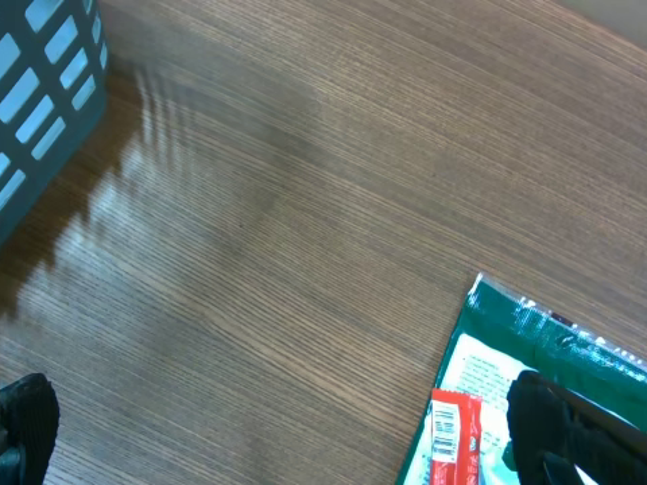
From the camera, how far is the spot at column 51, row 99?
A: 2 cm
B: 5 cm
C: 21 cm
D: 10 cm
C: 21 cm
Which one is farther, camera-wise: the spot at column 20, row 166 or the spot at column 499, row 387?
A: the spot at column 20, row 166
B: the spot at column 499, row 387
B: the spot at column 499, row 387
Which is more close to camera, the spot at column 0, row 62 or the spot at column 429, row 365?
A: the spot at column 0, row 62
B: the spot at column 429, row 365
A: the spot at column 0, row 62
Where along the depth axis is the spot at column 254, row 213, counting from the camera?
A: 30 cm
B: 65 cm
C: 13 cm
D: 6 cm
A: 30 cm
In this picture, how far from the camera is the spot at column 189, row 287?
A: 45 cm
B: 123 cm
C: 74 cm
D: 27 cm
D: 27 cm
